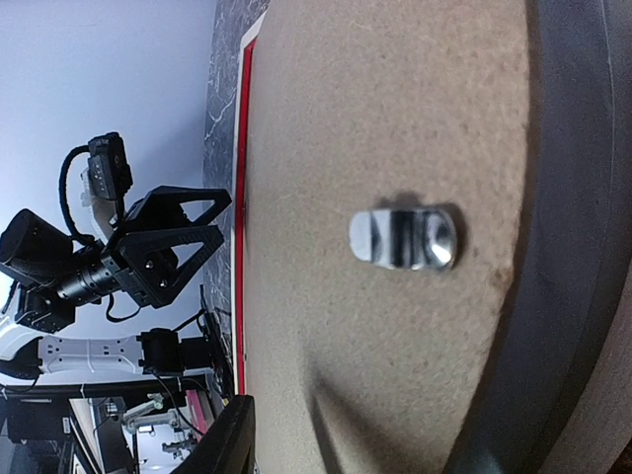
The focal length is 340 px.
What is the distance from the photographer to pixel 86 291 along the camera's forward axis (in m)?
0.287

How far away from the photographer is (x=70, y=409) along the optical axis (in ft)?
2.623

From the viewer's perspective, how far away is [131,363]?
50.4 cm

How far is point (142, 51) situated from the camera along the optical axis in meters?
0.586

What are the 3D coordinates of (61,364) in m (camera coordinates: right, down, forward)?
(-0.412, 0.213, 0.437)

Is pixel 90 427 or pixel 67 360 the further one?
pixel 90 427

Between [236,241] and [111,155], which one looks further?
[236,241]

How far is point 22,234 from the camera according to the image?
0.727 feet

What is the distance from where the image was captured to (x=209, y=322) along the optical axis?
25.77 inches

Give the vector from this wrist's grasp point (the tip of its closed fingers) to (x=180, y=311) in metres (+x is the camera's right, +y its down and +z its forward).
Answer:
(-0.313, 0.130, 0.688)

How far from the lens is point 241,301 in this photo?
344 mm

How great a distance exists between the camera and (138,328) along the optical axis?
0.735 metres

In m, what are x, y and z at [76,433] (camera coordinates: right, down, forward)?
(-0.745, 0.631, 0.790)

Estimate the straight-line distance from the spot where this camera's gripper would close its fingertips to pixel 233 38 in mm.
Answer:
481

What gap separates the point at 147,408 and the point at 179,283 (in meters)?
1.309

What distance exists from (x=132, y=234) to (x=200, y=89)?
528 mm

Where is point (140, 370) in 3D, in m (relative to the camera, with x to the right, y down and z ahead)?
(-0.295, 0.236, 0.519)

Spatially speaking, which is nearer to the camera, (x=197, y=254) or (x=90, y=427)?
(x=197, y=254)

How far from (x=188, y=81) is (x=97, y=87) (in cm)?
20.1

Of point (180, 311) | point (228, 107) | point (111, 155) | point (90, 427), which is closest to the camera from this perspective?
point (111, 155)

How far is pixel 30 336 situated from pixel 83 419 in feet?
2.629

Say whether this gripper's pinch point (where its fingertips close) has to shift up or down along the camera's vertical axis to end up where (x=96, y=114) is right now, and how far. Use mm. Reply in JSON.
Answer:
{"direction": "up", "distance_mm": 312}

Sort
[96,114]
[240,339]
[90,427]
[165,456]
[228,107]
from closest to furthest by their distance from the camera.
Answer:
[240,339]
[228,107]
[96,114]
[90,427]
[165,456]

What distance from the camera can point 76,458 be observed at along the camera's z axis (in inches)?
138.58

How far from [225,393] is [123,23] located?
0.779m

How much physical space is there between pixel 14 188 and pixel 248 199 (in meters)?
0.638
